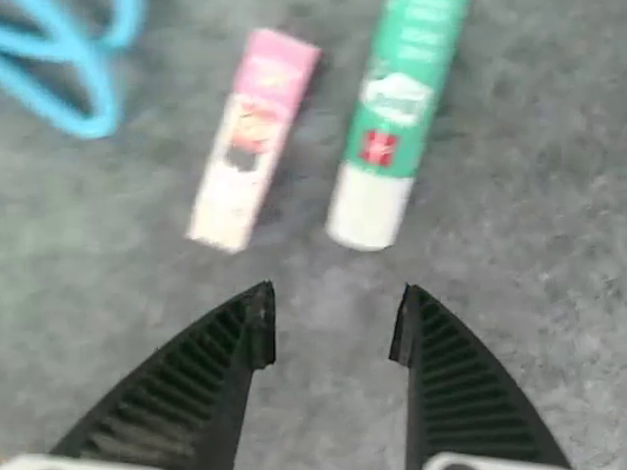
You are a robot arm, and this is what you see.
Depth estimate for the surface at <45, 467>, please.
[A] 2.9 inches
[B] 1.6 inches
A
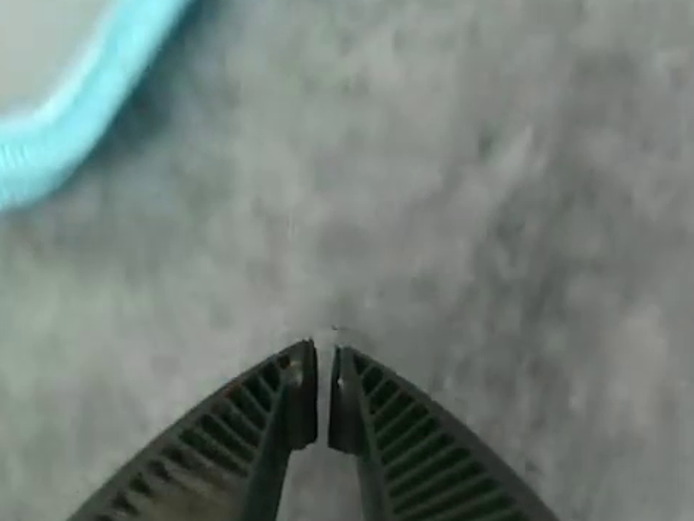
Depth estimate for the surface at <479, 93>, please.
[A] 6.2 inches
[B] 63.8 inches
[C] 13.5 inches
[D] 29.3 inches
A
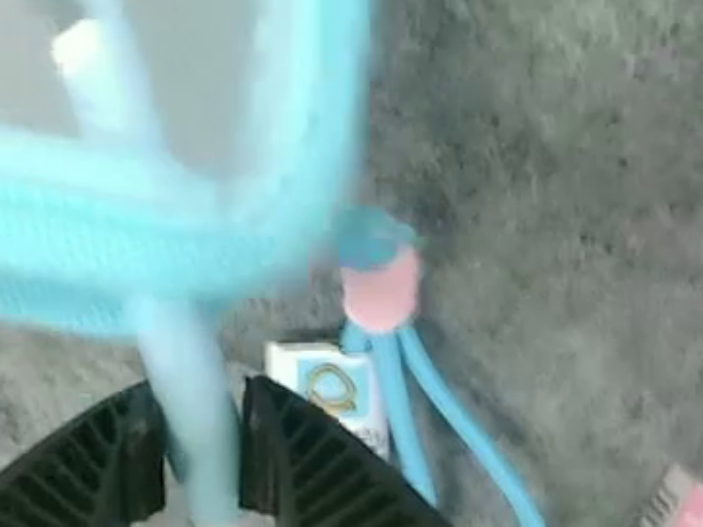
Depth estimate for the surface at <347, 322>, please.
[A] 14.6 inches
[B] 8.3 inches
B
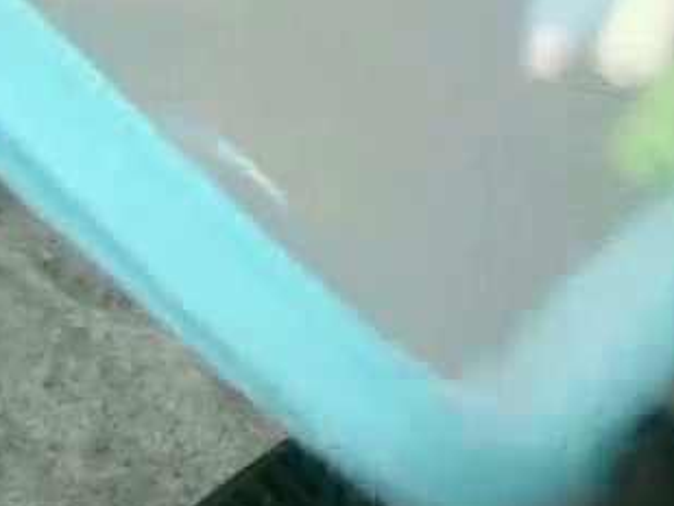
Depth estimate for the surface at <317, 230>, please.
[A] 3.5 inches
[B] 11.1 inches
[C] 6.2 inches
C
